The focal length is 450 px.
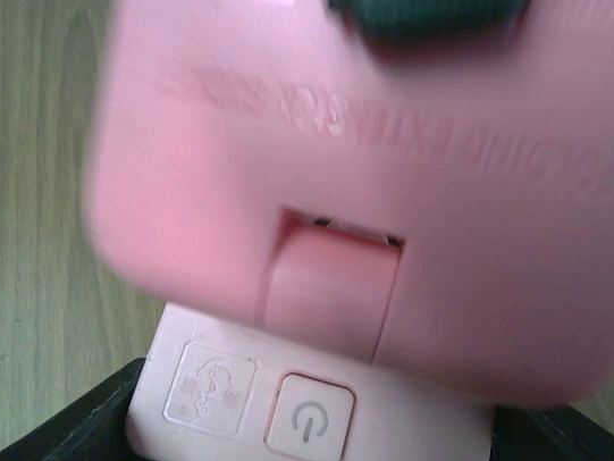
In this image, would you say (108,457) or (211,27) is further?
(108,457)

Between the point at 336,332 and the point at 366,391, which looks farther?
the point at 366,391

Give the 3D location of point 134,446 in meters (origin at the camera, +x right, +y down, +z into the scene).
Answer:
(-0.030, 0.037, 0.076)

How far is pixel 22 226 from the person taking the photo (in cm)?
17.6

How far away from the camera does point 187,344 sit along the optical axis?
3.13 inches

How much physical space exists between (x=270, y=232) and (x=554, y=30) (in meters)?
0.033

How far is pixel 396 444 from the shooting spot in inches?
3.00

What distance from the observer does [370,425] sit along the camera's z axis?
0.076 meters

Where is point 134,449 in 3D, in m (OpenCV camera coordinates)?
(-0.030, 0.038, 0.076)

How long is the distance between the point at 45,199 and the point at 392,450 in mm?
169

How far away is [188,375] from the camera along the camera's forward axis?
7.8cm

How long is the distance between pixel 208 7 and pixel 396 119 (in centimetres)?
2.3

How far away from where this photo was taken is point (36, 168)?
187 millimetres

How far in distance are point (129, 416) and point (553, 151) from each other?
76mm

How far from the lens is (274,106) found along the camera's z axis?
46 mm

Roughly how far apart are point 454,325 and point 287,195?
2.3 centimetres

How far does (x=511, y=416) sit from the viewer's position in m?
0.080

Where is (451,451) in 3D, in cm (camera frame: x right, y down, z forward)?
(2.5, 3.8, 7.6)

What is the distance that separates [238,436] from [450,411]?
0.037 meters

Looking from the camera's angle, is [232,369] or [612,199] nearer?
[612,199]

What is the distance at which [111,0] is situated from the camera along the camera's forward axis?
0.230 m
